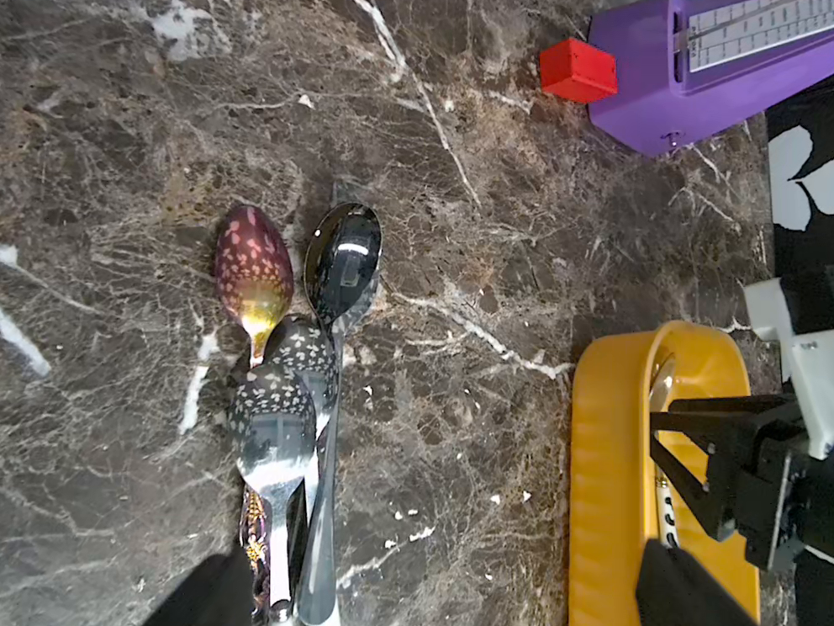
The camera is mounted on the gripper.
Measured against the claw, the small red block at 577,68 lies right.
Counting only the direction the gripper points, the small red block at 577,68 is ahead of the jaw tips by 35.1 centimeters.
